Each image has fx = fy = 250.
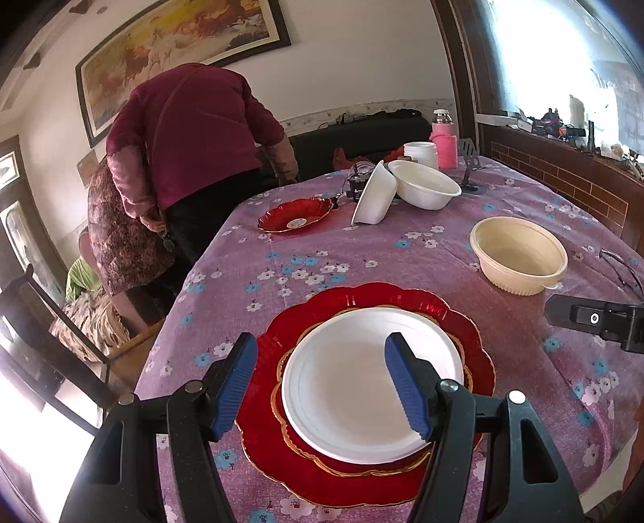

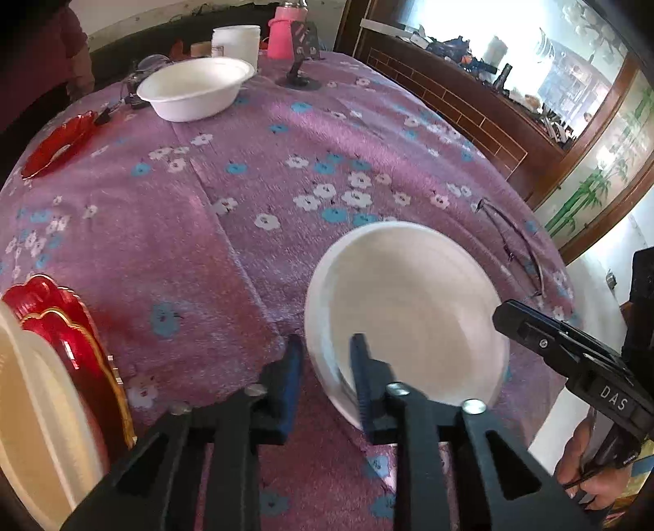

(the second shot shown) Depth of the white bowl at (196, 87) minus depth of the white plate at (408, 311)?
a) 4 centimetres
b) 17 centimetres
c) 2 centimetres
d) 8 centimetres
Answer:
d) 8 centimetres
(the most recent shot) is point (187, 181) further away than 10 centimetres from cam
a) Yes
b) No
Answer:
a) Yes
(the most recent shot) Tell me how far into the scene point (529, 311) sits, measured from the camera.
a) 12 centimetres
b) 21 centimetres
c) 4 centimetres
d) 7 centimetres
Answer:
a) 12 centimetres
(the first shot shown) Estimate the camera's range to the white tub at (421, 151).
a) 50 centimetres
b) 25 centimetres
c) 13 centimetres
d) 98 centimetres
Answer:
a) 50 centimetres
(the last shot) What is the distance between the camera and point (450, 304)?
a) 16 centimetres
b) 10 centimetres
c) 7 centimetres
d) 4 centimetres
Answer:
a) 16 centimetres
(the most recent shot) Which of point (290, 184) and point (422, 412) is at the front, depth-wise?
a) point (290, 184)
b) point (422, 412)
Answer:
b) point (422, 412)
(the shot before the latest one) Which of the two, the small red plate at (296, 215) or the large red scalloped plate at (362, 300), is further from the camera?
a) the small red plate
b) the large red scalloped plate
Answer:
a) the small red plate
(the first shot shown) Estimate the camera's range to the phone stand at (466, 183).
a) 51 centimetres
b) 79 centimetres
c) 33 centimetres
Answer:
a) 51 centimetres
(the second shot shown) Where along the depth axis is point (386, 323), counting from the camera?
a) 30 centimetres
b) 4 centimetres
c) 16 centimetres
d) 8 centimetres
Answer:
c) 16 centimetres
